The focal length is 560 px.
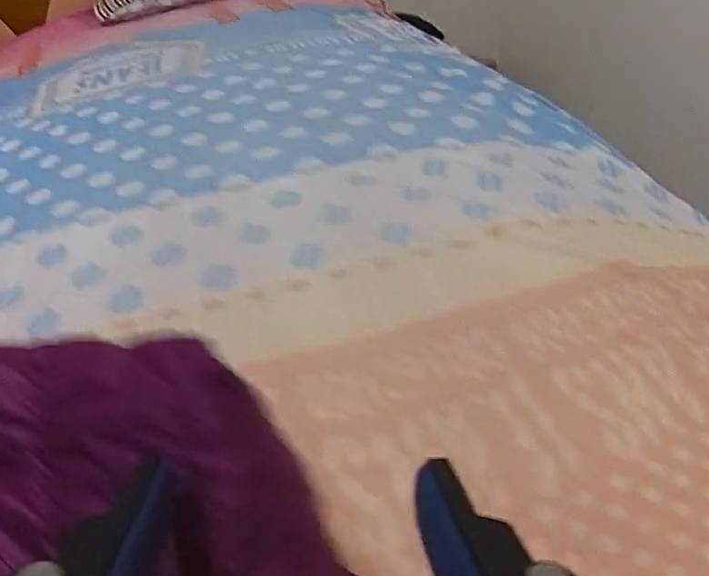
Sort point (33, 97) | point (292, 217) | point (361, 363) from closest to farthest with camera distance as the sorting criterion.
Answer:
point (361, 363) < point (292, 217) < point (33, 97)

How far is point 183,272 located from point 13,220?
24.0 cm

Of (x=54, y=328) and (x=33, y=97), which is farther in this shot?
(x=33, y=97)

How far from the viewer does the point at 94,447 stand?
0.431 ft

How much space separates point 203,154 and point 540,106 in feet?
1.415

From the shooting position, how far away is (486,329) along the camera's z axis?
14.00 inches

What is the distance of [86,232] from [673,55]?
1381 mm

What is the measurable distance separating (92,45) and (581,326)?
1.148 metres

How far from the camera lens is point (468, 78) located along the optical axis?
72.6cm

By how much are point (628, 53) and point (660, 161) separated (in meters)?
0.308

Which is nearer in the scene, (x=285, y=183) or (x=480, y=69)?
(x=285, y=183)

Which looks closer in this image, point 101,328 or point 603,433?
point 603,433

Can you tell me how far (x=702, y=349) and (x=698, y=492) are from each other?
0.117 meters

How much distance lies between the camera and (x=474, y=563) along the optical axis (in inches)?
3.01

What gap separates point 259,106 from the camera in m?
0.661

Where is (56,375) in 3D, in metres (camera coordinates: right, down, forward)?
(-0.086, 0.025, 0.144)

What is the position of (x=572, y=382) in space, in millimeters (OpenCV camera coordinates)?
(133, 54, 315)

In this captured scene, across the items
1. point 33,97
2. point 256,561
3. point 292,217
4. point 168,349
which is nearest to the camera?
point 256,561

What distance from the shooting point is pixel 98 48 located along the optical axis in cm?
101.8

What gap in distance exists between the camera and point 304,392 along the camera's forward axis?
324 mm

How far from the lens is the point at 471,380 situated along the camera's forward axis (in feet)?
1.061

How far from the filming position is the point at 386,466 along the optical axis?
11.08 inches

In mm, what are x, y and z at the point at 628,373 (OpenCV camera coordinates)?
(173, 50, 316)
